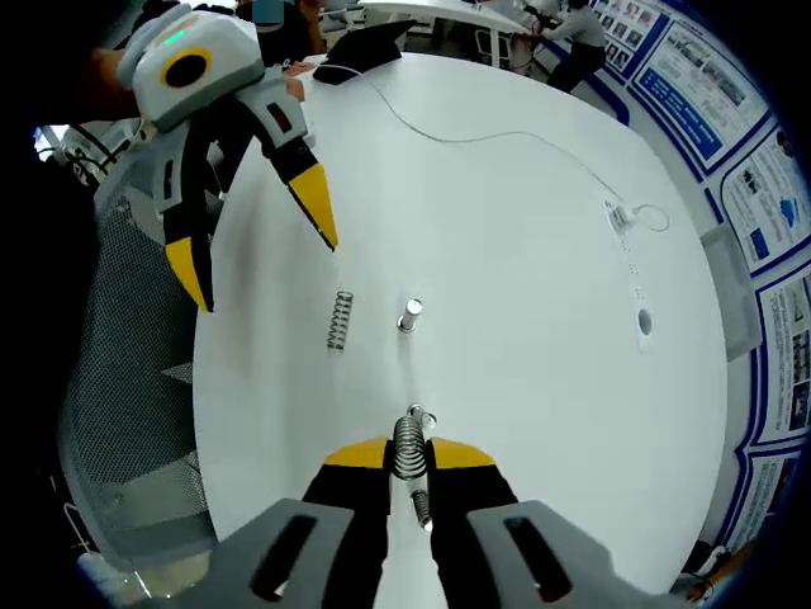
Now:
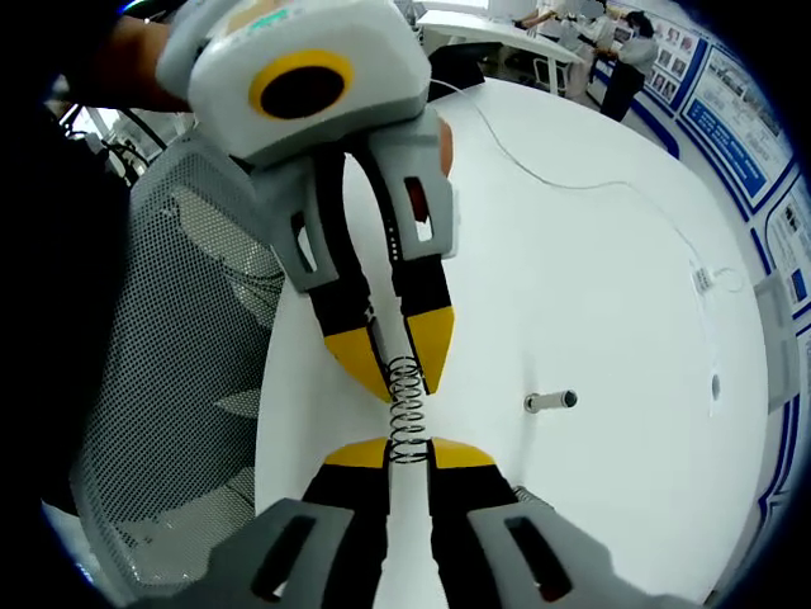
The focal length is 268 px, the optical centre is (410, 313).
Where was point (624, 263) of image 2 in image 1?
[512, 200]
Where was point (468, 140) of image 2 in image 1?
[364, 112]
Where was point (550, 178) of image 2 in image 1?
[439, 134]
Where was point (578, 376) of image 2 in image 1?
[453, 299]
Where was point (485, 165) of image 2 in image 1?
[375, 131]
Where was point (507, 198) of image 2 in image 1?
[390, 156]
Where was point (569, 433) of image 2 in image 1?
[448, 351]
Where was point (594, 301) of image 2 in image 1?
[472, 233]
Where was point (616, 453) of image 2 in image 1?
[511, 375]
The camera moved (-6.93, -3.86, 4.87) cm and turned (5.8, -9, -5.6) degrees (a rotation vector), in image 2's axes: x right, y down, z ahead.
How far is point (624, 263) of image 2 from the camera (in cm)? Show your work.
In image 1: (512, 200)
Lens distortion: too large to triangulate
Depth ≈ 24.6 cm
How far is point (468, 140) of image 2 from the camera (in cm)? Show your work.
In image 1: (364, 112)
Lens distortion: too large to triangulate
Depth ≈ 31.3 cm
